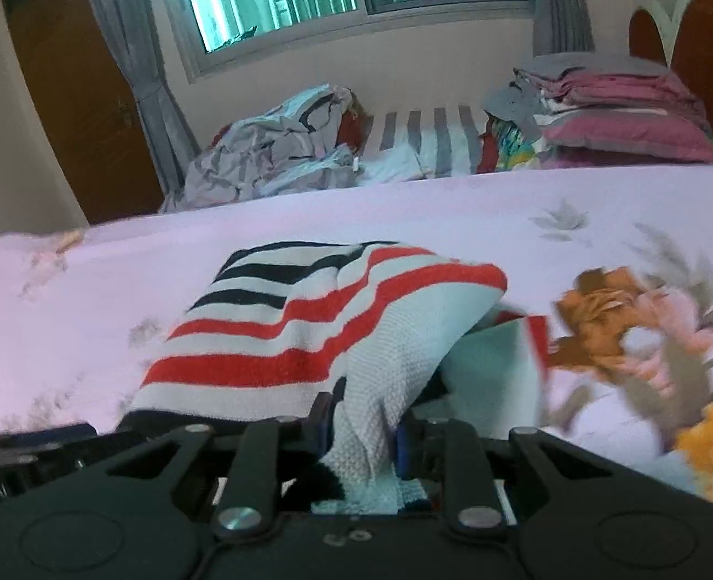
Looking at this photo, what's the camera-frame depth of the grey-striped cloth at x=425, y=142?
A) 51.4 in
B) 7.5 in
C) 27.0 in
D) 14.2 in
A
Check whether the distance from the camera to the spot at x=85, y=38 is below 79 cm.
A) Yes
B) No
B
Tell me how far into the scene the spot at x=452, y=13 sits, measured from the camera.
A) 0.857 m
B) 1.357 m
B
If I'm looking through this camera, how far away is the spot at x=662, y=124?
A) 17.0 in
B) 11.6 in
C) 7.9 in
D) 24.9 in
D
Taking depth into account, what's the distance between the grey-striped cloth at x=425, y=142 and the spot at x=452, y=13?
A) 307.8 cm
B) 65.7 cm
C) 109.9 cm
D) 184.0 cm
B
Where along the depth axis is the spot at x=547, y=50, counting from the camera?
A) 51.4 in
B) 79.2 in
A
